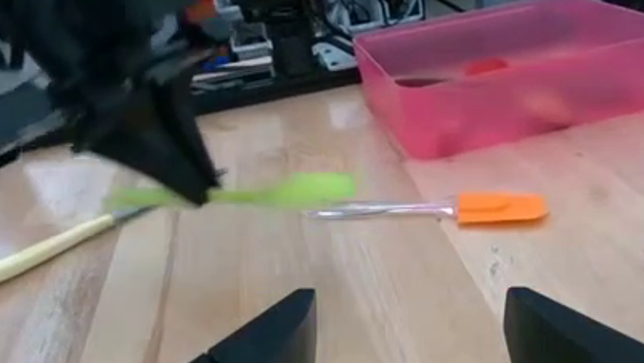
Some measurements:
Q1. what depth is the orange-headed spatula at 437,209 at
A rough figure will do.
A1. 0.36 meters

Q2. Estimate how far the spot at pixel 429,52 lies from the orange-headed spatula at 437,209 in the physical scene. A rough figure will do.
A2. 0.26 meters

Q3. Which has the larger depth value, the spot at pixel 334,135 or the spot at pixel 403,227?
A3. The spot at pixel 334,135

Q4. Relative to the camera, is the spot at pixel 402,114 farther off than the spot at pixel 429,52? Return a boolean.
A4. False

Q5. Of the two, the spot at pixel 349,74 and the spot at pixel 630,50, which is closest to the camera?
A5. The spot at pixel 630,50

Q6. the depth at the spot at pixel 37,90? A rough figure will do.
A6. 0.26 meters

